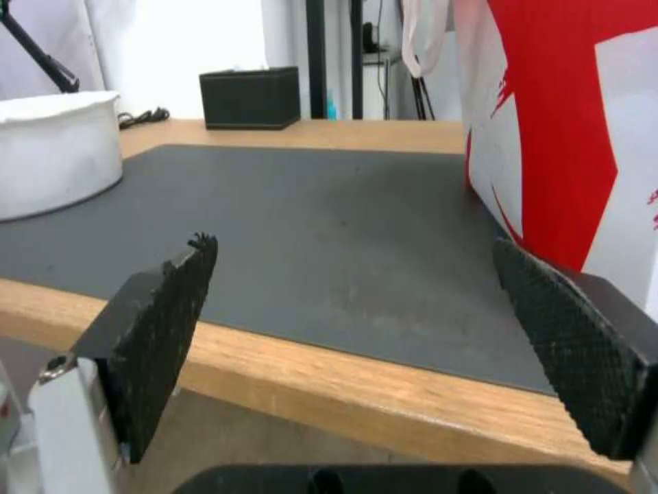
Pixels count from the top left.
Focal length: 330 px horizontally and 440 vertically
Prompt: If you measured straight from pixel 485,430 to pixel 628,390 with a ruler, what would you get?
a. 2.9 in
b. 7.5 in
c. 4.6 in
d. 12.1 in
Response: c

Prompt: Depth comparison between pixel 485,430 and pixel 71,413: which is farther?
a. pixel 485,430
b. pixel 71,413
Response: a

Prompt: What distance separates pixel 273,291 from the camera?
a. 10.8 in
b. 35.5 in
c. 19.6 in
Response: a

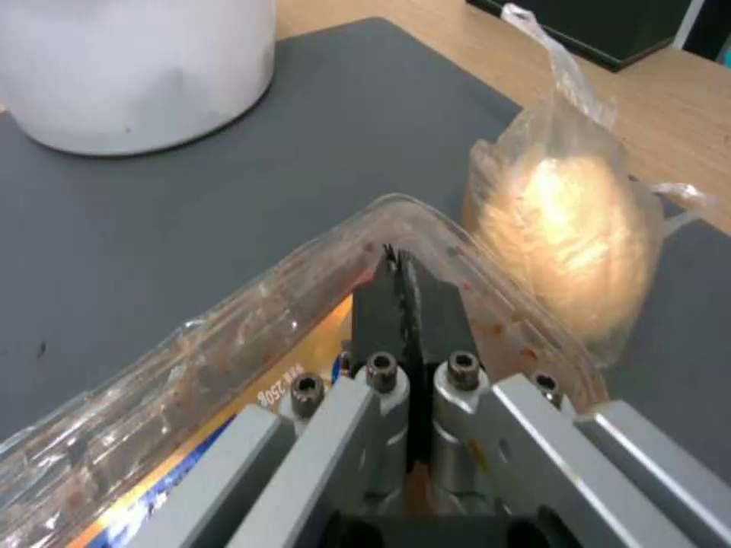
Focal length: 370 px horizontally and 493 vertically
Prompt: If you measured straight from pixel 604,51 to pixel 679,113 with a ruler, what would you get?
a. 4.9 in
b. 2.3 in
c. 3.4 in
Response: c

Prompt: Depth comparison between pixel 679,113 and pixel 105,240: which is farther?
a. pixel 679,113
b. pixel 105,240
Response: a

Prompt: What distance separates pixel 711,43 from the camera?
a. 11.0 in
b. 19.3 in
Response: b

